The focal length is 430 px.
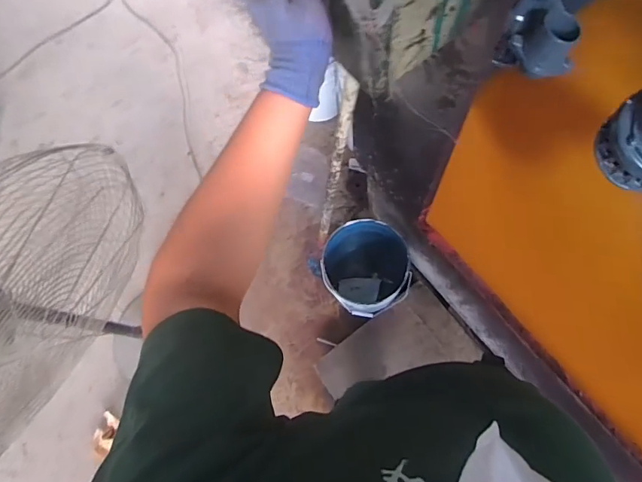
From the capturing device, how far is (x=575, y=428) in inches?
19.17

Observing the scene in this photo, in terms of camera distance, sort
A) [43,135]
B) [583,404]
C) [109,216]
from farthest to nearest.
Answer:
[43,135] → [583,404] → [109,216]

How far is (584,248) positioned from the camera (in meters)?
1.642

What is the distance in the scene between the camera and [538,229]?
1.819 metres

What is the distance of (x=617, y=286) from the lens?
1.538 metres

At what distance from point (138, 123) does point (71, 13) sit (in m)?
0.847

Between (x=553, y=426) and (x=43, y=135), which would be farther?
(x=43, y=135)

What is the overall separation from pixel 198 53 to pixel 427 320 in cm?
166.8

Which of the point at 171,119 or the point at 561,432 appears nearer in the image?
the point at 561,432

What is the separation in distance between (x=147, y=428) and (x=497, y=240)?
1.970 metres

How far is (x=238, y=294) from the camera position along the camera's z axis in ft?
1.459

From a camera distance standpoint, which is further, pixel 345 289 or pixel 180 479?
pixel 345 289

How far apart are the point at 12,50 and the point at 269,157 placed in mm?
2482

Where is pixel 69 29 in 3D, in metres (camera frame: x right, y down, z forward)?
(-1.292, -1.092, 2.314)

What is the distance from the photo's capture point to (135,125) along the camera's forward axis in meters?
2.096

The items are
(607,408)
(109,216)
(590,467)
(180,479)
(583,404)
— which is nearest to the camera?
(180,479)

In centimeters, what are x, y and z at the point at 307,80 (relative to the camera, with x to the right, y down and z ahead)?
(-1.2, -15.9, 42.8)

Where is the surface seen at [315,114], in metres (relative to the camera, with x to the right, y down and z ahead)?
(-0.018, -0.529, 1.798)

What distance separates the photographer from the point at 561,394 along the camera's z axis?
1.264 metres

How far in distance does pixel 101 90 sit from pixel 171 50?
15.21 inches

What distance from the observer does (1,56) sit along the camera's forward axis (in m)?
2.216

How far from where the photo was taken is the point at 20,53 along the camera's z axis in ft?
7.352

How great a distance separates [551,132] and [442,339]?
947 millimetres
